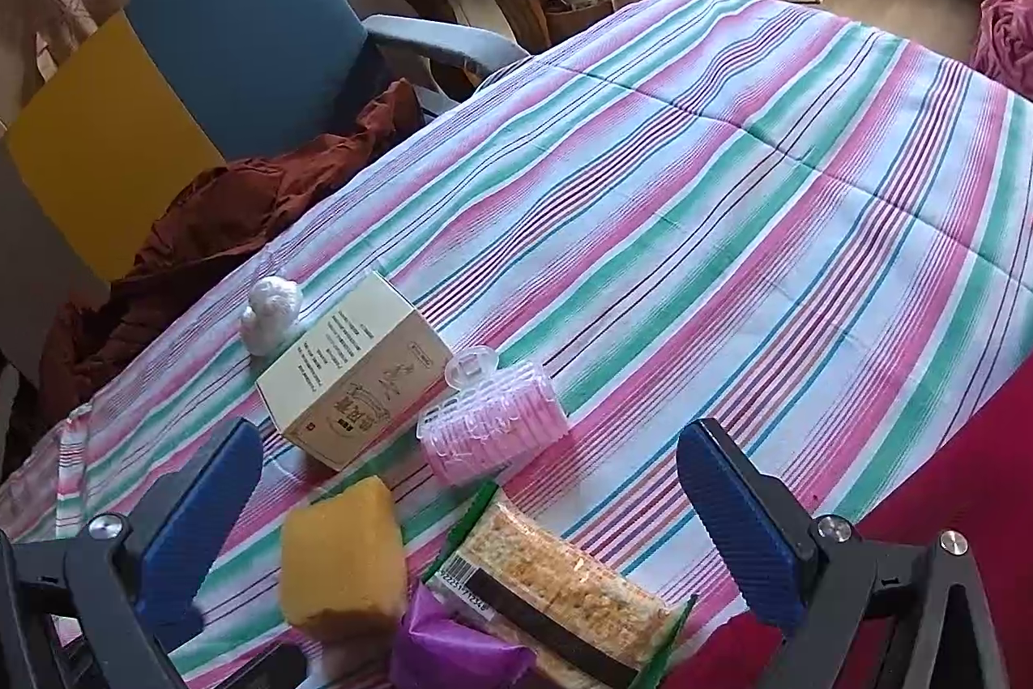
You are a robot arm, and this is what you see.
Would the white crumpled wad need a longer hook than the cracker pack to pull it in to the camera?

yes

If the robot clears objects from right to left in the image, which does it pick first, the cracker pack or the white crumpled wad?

the cracker pack

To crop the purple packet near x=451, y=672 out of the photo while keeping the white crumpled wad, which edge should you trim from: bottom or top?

bottom

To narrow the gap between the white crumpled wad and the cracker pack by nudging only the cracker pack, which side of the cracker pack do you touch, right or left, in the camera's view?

right

